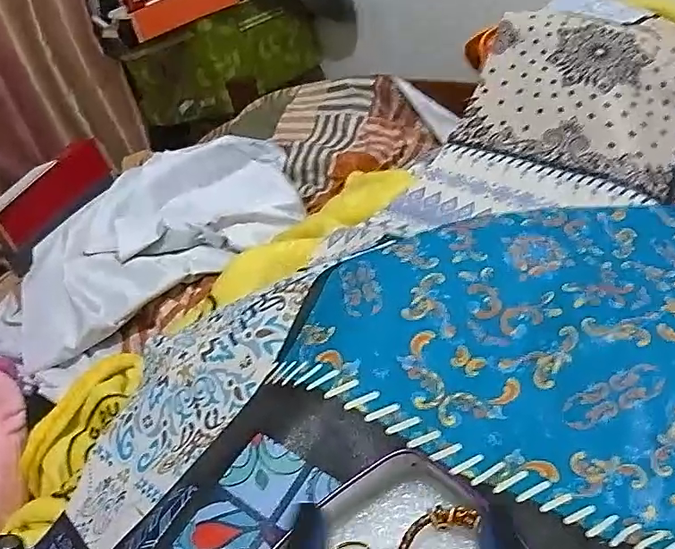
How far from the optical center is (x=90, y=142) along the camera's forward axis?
108.8 cm

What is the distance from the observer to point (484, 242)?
0.287 m

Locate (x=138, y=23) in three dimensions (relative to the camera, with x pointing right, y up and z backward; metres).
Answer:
(-0.528, 0.681, -1.292)

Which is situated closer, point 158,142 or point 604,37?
point 604,37

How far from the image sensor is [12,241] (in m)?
0.989

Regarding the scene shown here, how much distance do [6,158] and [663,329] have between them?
1.757 meters

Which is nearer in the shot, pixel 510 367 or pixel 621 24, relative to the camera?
pixel 510 367

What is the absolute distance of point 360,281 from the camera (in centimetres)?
27.7

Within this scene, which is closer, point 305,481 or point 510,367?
point 305,481

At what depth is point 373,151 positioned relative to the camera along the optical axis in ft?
3.016

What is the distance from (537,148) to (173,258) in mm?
435

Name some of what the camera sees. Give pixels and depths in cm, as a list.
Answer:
- tin [360,499]: 17.6 cm

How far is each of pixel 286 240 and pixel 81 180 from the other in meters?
0.782

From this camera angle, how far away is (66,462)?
19.26 inches

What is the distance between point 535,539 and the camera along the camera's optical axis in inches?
6.72

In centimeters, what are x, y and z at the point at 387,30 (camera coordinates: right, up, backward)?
(13.1, 74.6, -155.9)

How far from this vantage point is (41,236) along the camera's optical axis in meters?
1.000

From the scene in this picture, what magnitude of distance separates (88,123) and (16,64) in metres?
0.325
